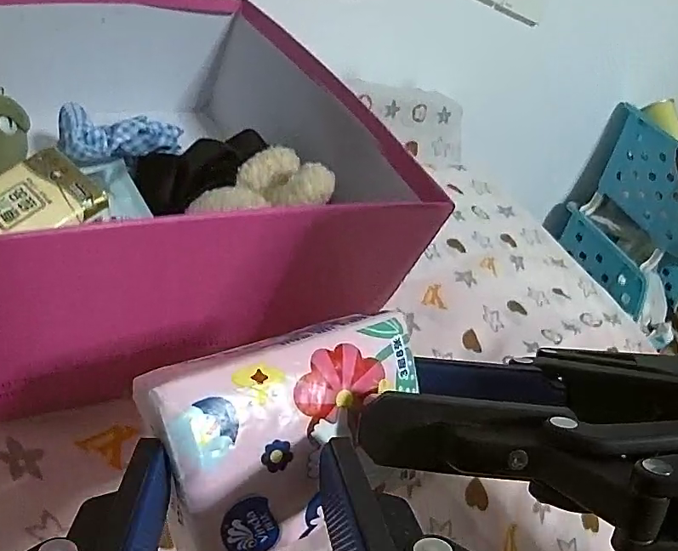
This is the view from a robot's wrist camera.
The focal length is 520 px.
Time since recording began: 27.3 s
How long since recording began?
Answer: 27.3 seconds
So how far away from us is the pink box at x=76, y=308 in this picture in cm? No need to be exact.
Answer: 15 cm.
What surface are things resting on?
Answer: They are on a light pink cloth printed with stars, hearts and other small shapes.
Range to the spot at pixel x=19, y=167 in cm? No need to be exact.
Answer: 21 cm.
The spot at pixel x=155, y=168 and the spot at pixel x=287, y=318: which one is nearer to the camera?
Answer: The spot at pixel x=287, y=318.
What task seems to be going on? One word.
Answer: Packing
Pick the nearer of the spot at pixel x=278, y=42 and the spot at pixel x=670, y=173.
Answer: The spot at pixel x=278, y=42.
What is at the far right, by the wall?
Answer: It is a blue plastic rack or basket with holes in it.
